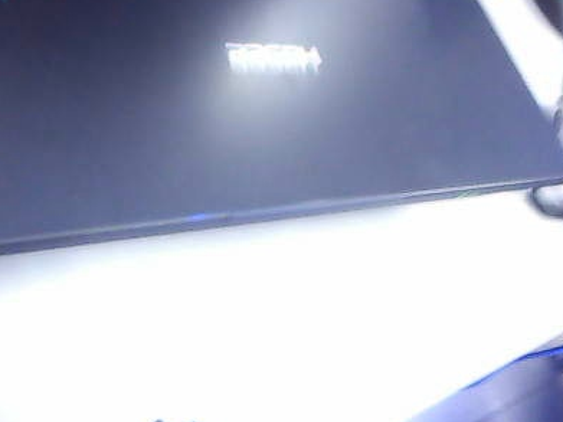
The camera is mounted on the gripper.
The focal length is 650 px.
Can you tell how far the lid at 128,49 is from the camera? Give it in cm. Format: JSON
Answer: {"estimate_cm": 25.2}
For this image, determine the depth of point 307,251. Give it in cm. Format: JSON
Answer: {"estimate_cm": 33.6}
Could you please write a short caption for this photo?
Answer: Dark flat panel on a bright white surface
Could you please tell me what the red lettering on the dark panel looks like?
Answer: The lettering is white, not red, and too blurry to read
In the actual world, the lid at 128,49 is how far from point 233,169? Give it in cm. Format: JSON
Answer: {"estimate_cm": 6.4}
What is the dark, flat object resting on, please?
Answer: A bright white surface
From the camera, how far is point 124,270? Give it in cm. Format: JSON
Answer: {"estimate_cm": 27.9}
